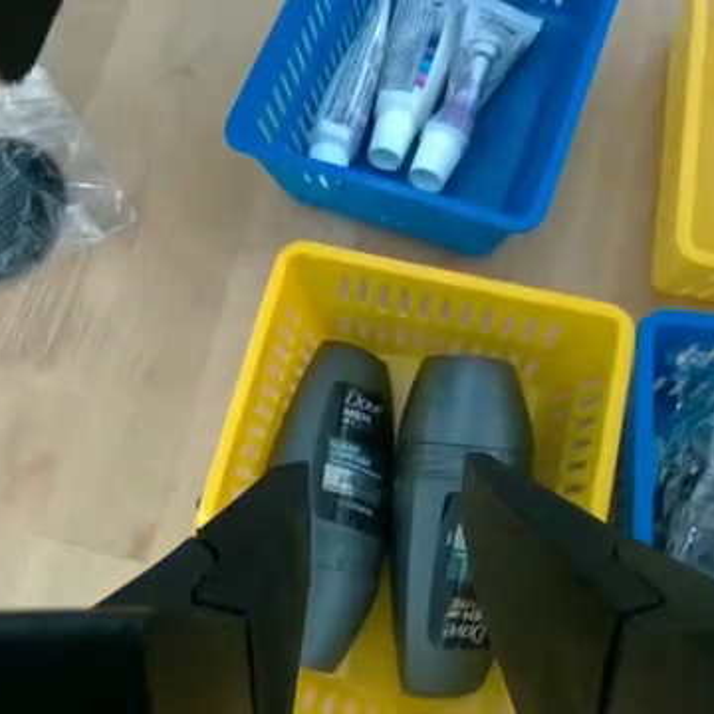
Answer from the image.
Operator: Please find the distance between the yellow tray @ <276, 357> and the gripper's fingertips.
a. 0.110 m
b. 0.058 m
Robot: a. 0.110 m
